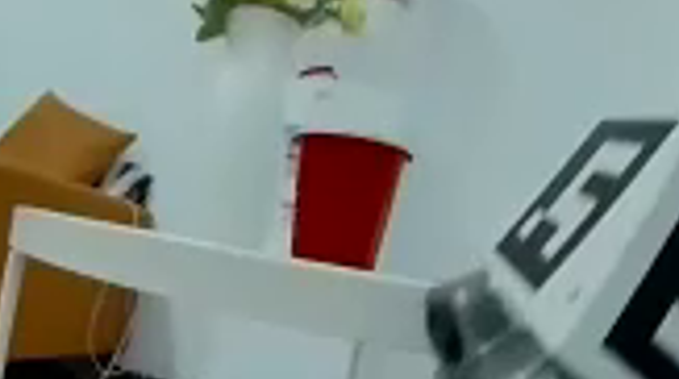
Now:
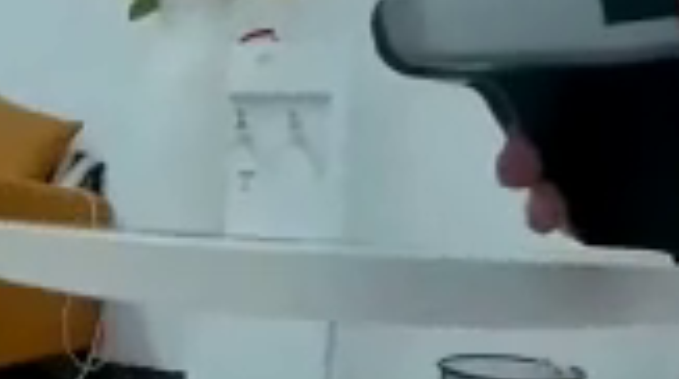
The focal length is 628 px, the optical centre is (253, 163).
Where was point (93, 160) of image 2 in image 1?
[141, 172]
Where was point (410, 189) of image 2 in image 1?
[450, 233]
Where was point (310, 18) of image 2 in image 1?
[370, 61]
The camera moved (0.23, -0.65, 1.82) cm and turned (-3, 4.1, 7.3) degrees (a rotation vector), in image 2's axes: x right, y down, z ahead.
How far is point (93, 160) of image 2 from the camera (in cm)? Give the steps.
Same point in image 1: (141, 172)
Lens distortion: small
Without the rotation = (141, 172) rotated by (3, -4.1, -7.3) degrees = (94, 156)
Disparity in y = 156 − 160 = -4 px, too small to triangulate
Estimated depth ≈ 167.4 cm
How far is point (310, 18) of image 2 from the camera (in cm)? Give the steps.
Same point in image 1: (370, 61)
Lens distortion: small
Without the rotation = (370, 61) rotated by (3, -4.1, -7.3) degrees = (309, 17)
Disparity in x = 309 − 310 = -1 px, too small to triangulate
Estimated depth ≈ 134.5 cm
